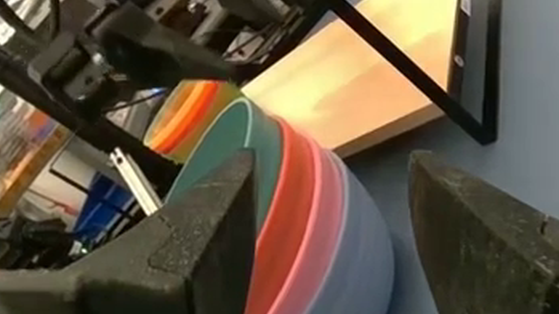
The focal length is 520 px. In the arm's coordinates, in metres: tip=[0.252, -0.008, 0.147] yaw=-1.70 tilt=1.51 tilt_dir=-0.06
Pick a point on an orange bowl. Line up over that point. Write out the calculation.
Orange bowl: pixel (282, 233)
Going straight down, the gripper lands: below the picture
Gap right in the picture ≈ -0.086 m
Gap up in the picture ≈ 0.094 m
Picture right, in the arm's axes = (cos(yaw), sin(yaw)) = (cos(-1.70), sin(-1.70)) = (-0.129, -0.992)
Picture up, in the arm's axes = (-sin(yaw), cos(yaw)) = (0.992, -0.129)
Move = gap right × picture right + gap up × picture up = -0.086 × (-0.129, -0.992) + 0.094 × (0.992, -0.129) = (0.104, 0.073) m
Goal = tip + move = (0.252, -0.008) + (0.104, 0.073) = (0.356, 0.065) m
Length of the move = √(0.104² + 0.073²) = 0.127 m
Lined up before moving (within 0.02 m)? 0.127 ≥ 0.02, so no
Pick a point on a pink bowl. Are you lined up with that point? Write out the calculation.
Pink bowl: pixel (317, 249)
Going straight down, the gripper lands: below the picture
Gap right in the picture ≈ -0.084 m
Gap up in the picture ≈ 0.097 m
Picture right, in the arm's axes = (cos(yaw), sin(yaw)) = (cos(-1.70), sin(-1.70)) = (-0.129, -0.992)
Picture up, in the arm's axes = (-sin(yaw), cos(yaw)) = (0.992, -0.129)
Move = gap right × picture right + gap up × picture up = -0.084 × (-0.129, -0.992) + 0.097 × (0.992, -0.129) = (0.107, 0.071) m
Goal = tip + move = (0.252, -0.008) + (0.107, 0.071) = (0.359, 0.063) m
Length of the move = √(0.107² + 0.071²) = 0.128 m
Lined up (within 0.02 m)? 0.128 ≥ 0.02, so no
